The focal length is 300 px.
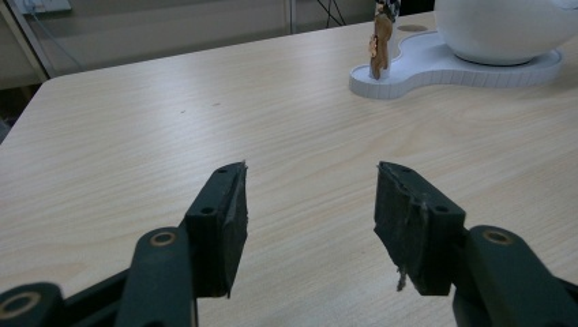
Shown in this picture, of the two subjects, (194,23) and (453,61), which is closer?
(453,61)

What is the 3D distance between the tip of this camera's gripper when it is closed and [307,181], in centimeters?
8.1

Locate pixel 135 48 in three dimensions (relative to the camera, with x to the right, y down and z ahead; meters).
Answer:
(-0.725, -0.546, 1.389)

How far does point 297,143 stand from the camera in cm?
23.1

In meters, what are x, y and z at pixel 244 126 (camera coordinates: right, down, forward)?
(-0.038, -0.033, 0.256)

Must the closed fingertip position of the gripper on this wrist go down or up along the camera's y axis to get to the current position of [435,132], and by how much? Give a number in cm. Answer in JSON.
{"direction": "up", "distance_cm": 3.2}

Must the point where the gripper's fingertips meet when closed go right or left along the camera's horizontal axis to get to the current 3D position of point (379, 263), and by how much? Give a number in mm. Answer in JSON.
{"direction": "right", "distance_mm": 35}

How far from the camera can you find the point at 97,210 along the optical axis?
0.180 metres

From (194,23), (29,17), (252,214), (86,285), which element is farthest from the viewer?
(194,23)

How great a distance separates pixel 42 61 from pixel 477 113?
5.282 feet

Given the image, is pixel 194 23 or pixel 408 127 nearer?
pixel 408 127

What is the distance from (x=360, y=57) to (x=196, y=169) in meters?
0.277

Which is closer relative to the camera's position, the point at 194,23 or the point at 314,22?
the point at 194,23

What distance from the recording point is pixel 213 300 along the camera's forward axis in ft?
0.429

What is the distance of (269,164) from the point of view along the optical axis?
0.692 ft

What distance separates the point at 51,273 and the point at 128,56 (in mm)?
1514

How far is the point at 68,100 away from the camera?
12.46 inches

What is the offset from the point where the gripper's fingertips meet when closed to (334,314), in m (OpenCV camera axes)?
(0.010, 0.057, 0.012)

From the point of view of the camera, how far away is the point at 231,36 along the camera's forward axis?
60.86 inches

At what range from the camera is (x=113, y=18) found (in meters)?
1.287

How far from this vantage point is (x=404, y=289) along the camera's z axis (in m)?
0.132

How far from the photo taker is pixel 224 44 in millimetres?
1555

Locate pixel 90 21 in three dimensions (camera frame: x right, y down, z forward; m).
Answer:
(-0.850, -0.611, 1.256)

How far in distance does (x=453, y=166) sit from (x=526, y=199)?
44 millimetres

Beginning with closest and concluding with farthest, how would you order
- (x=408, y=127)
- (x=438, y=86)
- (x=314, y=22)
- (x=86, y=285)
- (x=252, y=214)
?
1. (x=86, y=285)
2. (x=252, y=214)
3. (x=408, y=127)
4. (x=438, y=86)
5. (x=314, y=22)

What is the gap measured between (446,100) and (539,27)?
0.091 meters

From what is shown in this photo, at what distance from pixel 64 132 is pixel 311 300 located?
0.261m
